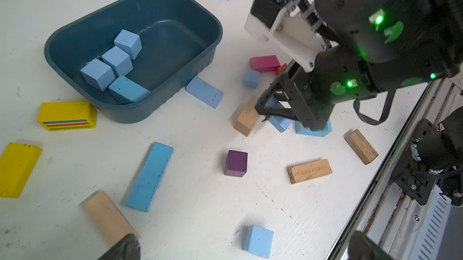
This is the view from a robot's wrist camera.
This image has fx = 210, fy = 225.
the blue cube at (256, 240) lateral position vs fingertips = Right: 15 millimetres
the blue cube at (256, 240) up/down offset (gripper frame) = Down: 162 millimetres
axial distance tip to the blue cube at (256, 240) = 117 millimetres
